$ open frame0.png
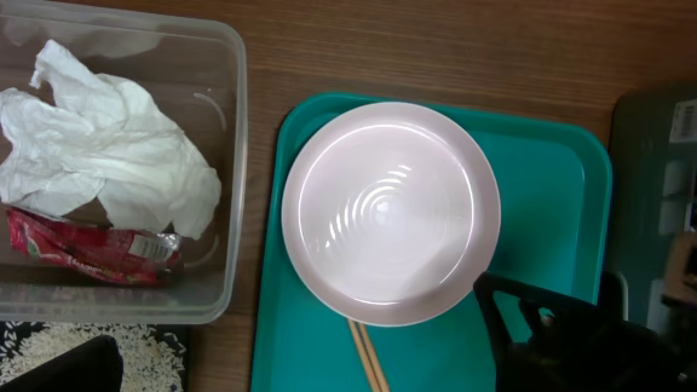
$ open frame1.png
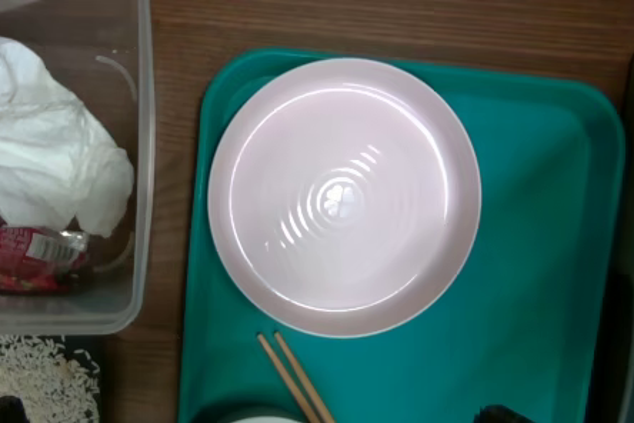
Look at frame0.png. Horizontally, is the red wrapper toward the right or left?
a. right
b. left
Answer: b.
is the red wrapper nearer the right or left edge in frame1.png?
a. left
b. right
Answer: a.
